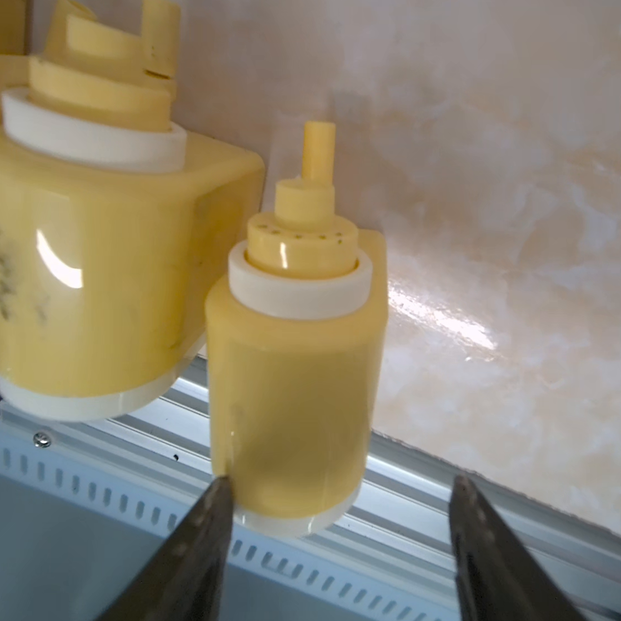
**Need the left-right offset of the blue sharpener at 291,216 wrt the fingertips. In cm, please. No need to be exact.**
Not in view.

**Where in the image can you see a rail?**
401,494

